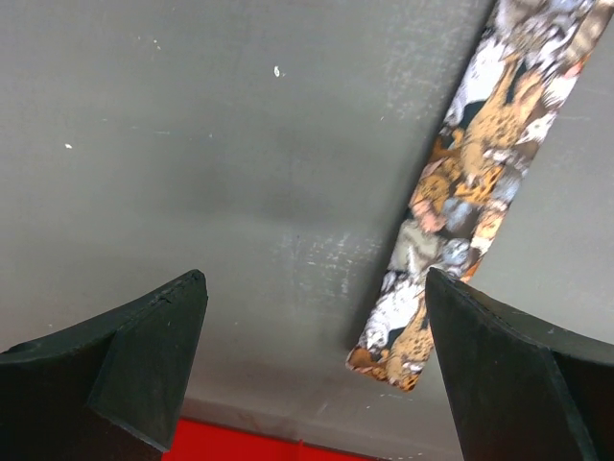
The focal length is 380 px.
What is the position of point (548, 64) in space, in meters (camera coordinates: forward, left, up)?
(0.144, -0.092, 0.064)

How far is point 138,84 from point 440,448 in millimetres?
260

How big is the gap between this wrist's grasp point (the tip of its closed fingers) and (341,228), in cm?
4.1

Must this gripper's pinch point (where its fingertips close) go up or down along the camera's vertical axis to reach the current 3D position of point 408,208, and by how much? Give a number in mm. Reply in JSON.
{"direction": "up", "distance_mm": 29}

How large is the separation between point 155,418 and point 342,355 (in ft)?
0.40

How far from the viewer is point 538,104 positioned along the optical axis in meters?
0.15

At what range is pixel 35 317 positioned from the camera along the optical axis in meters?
0.22

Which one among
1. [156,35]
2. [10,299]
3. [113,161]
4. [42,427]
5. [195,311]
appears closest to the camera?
[42,427]

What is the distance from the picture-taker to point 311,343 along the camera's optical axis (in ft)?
0.68

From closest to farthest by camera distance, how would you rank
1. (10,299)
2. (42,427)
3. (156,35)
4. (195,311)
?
(42,427), (195,311), (156,35), (10,299)

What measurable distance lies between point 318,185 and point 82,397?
12.6 cm

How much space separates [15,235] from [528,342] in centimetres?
23.8

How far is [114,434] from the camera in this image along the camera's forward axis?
83 millimetres

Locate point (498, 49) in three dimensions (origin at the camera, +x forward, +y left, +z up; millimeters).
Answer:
(146, -73, 71)

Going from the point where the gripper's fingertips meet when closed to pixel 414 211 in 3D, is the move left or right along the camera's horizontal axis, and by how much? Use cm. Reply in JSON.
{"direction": "right", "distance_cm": 4.5}

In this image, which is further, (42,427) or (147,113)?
(147,113)

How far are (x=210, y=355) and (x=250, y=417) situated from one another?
0.05 m

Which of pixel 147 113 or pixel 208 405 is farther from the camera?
pixel 208 405

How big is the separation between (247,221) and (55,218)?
0.334ft

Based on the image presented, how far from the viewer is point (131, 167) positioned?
0.589ft

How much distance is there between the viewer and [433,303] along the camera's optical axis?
0.14 m

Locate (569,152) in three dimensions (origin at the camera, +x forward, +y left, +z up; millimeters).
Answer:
(161, -112, 34)

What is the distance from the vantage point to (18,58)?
16.5 cm

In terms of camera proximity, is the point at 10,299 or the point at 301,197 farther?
the point at 10,299

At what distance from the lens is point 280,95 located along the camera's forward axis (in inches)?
6.40

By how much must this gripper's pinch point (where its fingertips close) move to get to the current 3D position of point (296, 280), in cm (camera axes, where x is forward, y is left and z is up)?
(4.5, 0.9, -0.7)

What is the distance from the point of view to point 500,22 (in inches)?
5.67
